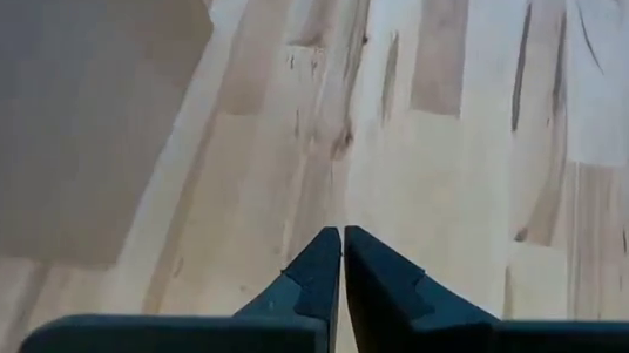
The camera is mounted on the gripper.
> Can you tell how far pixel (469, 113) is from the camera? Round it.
roughly 34 cm
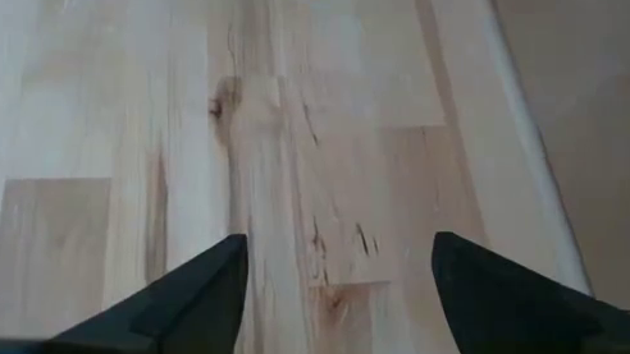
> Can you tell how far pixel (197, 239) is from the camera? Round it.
roughly 17 cm
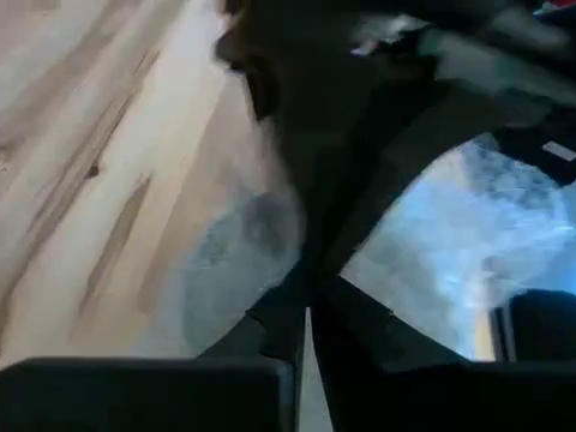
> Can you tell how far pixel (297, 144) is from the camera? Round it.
roughly 11 cm
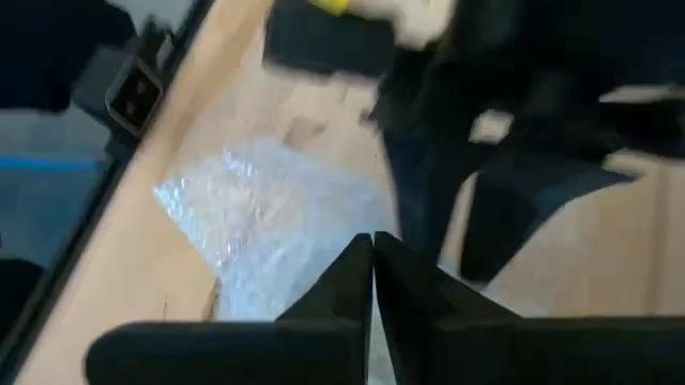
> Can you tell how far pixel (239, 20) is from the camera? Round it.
roughly 31 cm
